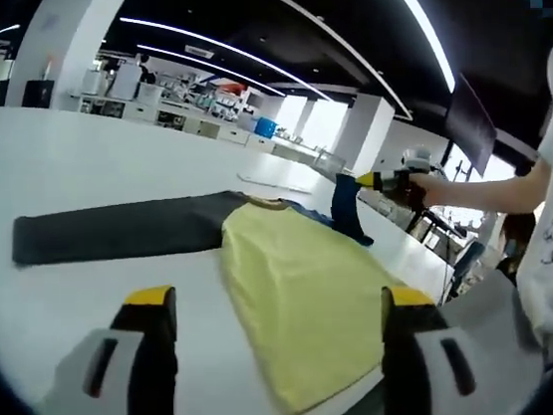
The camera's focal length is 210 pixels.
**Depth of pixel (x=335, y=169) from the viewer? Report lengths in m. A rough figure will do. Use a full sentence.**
The distance from the camera to pixel (x=335, y=169) is 3.17 meters.

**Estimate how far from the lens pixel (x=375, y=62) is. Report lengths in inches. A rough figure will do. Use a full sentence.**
From where the picture was taken, pixel (x=375, y=62) is about 113 inches away.

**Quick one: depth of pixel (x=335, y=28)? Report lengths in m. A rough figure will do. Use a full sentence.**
The camera sees pixel (x=335, y=28) at a depth of 2.31 meters.

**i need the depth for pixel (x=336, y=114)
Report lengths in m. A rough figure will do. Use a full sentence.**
From the viewpoint of this photo, pixel (x=336, y=114) is 5.53 meters away.

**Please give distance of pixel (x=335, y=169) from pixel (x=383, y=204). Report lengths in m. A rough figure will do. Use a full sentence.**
The estimated distance from pixel (x=383, y=204) to pixel (x=335, y=169) is 1.02 meters.

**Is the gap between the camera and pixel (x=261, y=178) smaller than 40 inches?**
yes

